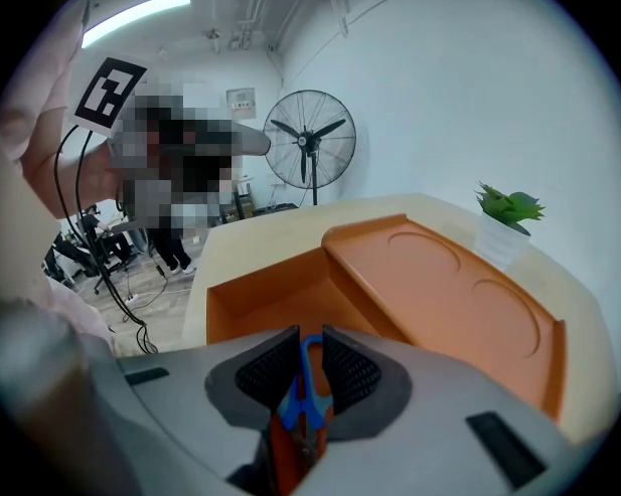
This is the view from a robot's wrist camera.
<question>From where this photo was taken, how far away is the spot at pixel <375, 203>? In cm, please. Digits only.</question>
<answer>50.3</answer>
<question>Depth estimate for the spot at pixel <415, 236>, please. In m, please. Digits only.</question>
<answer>0.166</answer>
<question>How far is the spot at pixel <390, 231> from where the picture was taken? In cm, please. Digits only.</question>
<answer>17.5</answer>
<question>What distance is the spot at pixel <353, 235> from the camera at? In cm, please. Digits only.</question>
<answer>16.8</answer>
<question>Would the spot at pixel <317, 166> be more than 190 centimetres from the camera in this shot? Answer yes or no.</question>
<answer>no</answer>
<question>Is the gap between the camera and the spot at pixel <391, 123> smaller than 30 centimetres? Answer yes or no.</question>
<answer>no</answer>
